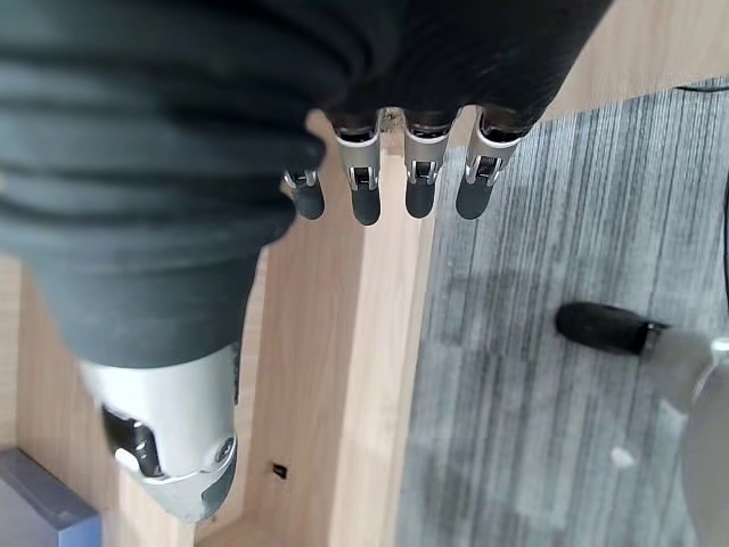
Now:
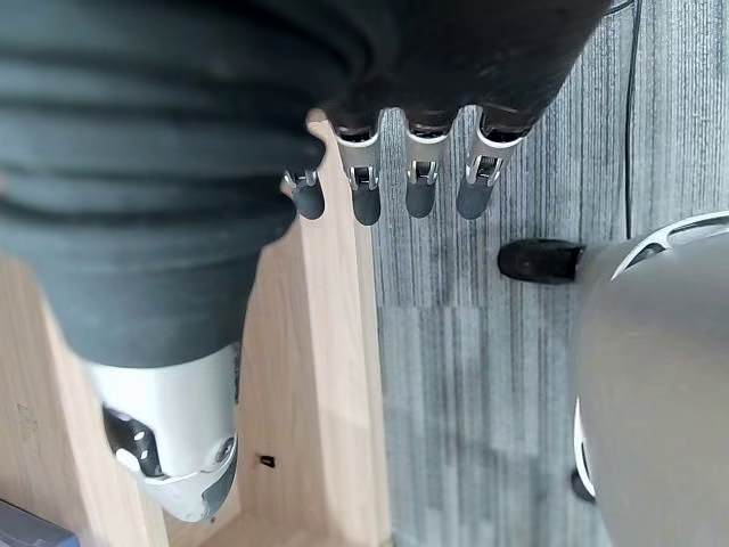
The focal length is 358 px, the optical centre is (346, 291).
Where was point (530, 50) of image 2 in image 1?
on the gripper
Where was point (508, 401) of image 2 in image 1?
[542, 465]
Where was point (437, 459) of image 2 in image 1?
[453, 510]
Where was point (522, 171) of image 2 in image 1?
[597, 234]
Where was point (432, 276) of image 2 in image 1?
[483, 320]
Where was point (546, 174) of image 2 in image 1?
[622, 242]
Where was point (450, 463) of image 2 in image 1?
[466, 516]
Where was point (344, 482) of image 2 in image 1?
[353, 511]
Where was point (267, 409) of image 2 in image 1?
[289, 419]
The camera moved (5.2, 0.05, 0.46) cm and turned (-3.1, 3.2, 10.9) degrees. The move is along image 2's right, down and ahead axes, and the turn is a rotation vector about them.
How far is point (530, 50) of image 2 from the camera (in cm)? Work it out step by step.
Same point in image 1: it moves with the camera, so can't triangulate
Estimated depth ≈ 6.5 cm
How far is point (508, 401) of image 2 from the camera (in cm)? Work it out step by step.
Same point in image 1: (542, 465)
Lens distortion: small
Without the rotation = (542, 465) rotated by (3.1, -3.2, -10.9) degrees = (539, 401)
Shift in x = 539 − 508 = 31 px
Pixels from centre = 539 − 346 = 193 px
Depth = (focal length × move right − pixels from centre × move ahead) / shift = (358 × 5.2 − 193 × 0.46) / 31 = (1861.6 − 88.78) / 31 = 1772.82 / 31 = 57.2 cm
